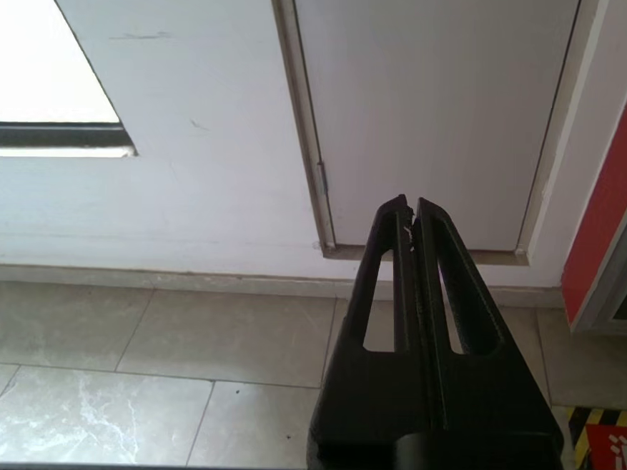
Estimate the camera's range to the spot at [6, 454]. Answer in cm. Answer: around 128.6 centimeters
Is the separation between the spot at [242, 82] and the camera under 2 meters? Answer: yes
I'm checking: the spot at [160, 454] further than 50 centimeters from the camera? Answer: yes
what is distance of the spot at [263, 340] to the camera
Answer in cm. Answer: around 136.3 centimeters
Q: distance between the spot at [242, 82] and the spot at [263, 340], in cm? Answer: around 73.2 centimeters
